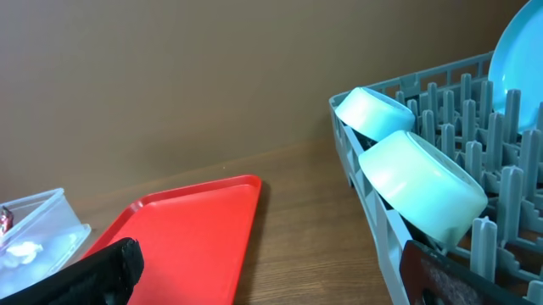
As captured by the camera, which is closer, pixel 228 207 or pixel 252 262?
pixel 252 262

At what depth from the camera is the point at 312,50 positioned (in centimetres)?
54.5

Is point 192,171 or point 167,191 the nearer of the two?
point 167,191

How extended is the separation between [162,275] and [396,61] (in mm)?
561

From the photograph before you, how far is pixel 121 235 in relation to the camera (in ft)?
1.644

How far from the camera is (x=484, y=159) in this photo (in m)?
0.375

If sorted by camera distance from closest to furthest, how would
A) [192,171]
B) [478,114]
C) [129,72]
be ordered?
[478,114], [129,72], [192,171]

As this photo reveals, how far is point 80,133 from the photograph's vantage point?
651mm

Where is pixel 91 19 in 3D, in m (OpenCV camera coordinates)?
(-0.353, -0.263, 0.541)

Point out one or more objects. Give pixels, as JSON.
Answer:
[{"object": "dishwasher rack", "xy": [441, 107]}]

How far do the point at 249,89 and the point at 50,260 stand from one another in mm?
480

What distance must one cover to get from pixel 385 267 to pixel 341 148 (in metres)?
0.236

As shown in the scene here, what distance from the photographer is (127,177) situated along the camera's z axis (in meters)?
0.698

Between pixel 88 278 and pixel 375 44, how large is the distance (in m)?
0.583

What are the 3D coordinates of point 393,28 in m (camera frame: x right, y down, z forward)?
(0.237, -0.236, 0.520)

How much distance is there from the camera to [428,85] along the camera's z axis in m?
0.507

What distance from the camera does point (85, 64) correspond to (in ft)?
1.901

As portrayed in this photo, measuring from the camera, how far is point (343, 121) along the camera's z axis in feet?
1.326
